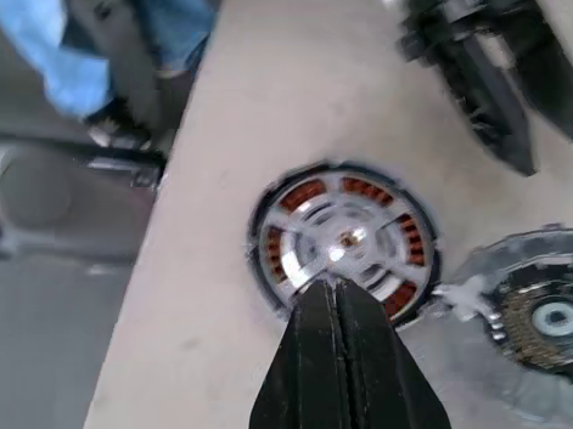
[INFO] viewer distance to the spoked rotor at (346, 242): 219mm
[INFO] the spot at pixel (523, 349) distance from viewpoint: 176mm
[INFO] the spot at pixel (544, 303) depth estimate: 177mm
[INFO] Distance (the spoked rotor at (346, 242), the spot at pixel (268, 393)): 151mm
